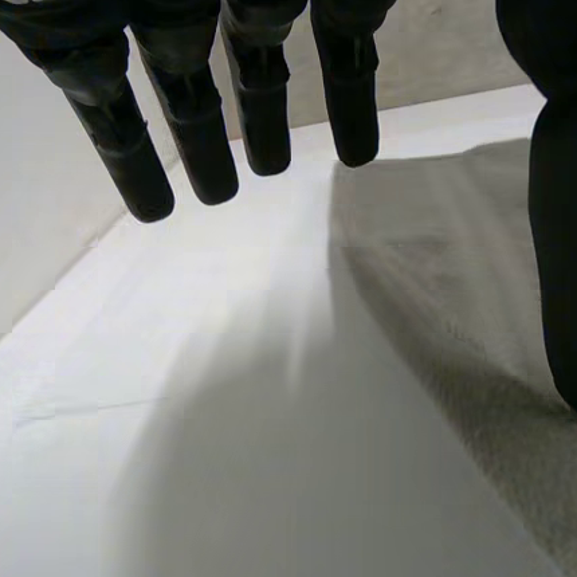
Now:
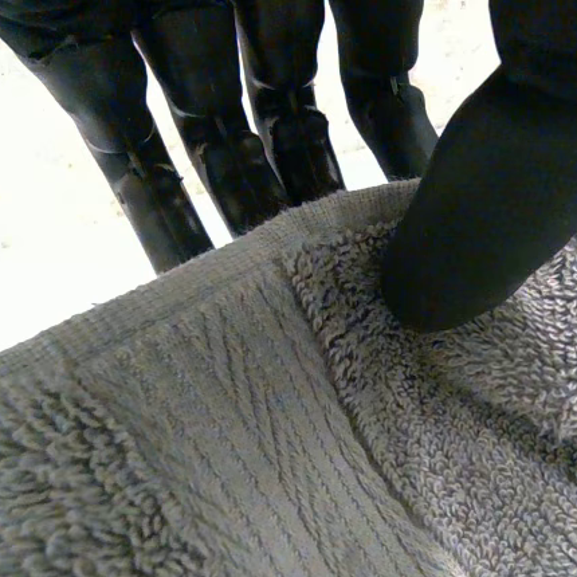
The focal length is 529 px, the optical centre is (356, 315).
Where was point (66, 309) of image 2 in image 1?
[311, 176]
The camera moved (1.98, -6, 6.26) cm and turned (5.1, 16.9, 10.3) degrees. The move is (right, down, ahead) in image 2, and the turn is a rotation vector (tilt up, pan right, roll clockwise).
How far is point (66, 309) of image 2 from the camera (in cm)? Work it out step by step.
In image 1: (311, 176)
Lens distortion: small
Corrected for the turn = (311, 176) rotated by (-5.1, -16.9, -10.3) degrees = (126, 242)
Parallax in y = 242 − 309 = -67 px
Pixels from centre = 242 − 315 = -73 px
Depth = (focal length × move down − pixels from centre × move ahead) ÷ parallax = (529 × (-6) − (-73) × 6.26) ÷ (-67) = (-3174 − (-456.98)) ÷ (-67) = -2717.02 ÷ (-67) = 40.6 cm
